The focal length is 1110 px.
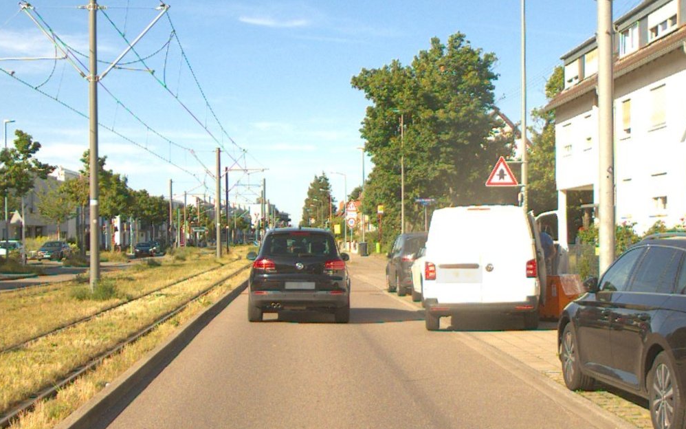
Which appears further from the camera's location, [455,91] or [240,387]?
[455,91]

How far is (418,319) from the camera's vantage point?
2063 cm

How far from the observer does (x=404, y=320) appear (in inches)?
803

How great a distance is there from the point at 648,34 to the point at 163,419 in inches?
1289

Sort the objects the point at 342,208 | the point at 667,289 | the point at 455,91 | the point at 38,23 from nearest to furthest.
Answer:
the point at 667,289 < the point at 38,23 < the point at 455,91 < the point at 342,208

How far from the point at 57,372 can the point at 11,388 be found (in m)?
1.46

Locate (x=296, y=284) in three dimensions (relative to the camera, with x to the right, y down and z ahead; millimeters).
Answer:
(-802, 1147, 19060)

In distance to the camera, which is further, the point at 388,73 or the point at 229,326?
the point at 388,73

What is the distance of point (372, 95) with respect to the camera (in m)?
69.2

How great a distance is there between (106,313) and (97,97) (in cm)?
760

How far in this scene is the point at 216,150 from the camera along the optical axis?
242 feet

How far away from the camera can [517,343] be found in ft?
50.7

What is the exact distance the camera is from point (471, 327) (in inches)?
711

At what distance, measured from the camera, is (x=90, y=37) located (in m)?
27.7

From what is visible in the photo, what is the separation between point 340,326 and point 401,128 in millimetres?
50283

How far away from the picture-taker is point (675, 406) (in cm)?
822

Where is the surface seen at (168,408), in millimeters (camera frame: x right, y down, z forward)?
(-1550, 1637, 9794)

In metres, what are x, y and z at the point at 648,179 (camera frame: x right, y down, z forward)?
(10.45, -1.15, 38.30)

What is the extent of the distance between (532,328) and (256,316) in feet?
15.9

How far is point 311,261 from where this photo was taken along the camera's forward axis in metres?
19.0

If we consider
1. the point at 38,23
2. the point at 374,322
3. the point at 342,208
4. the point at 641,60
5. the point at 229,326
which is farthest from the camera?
the point at 342,208

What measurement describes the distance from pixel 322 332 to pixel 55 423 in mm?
8887

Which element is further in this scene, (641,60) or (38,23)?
(641,60)
